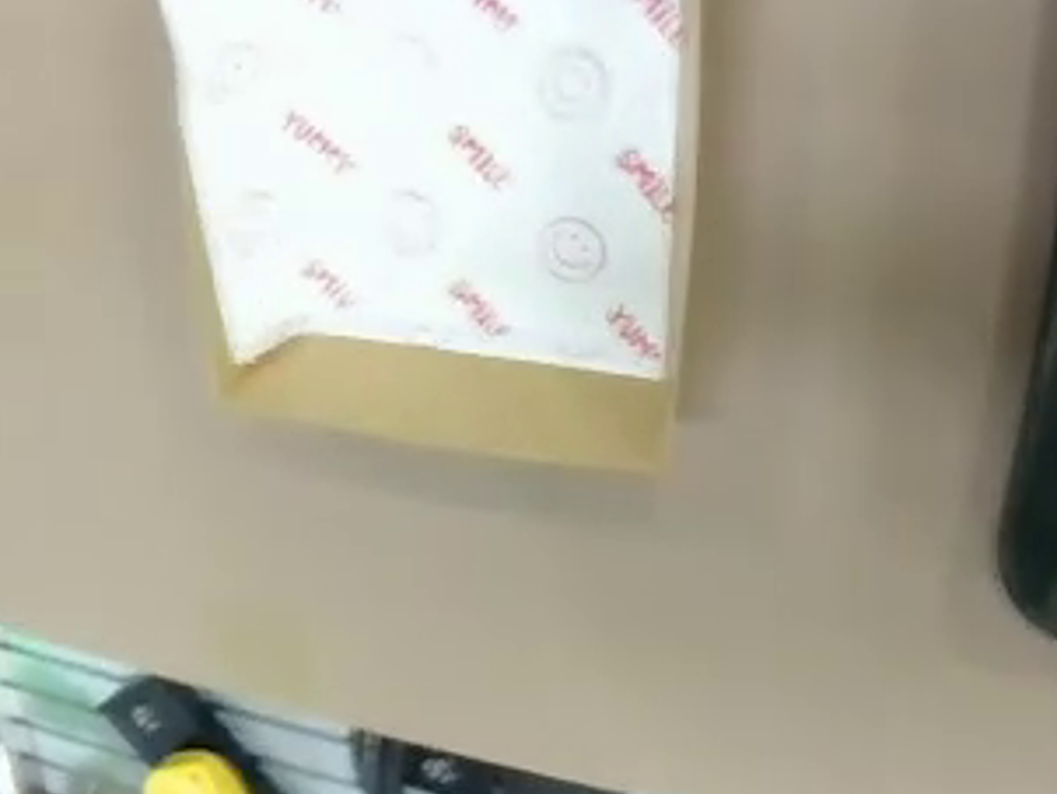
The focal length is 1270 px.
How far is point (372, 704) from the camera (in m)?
0.428
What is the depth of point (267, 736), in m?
0.682
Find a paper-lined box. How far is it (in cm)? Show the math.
Position in the image: (432, 50)
Edges: (187, 162), (694, 162)
Apparent span = 694 - 187 = 507 px
Real span ~ 12.9 cm
Distance from the camera = focal length * real span / apparent span = 1270 * 12.9 / 507 = 32.3 cm
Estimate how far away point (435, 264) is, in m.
0.338
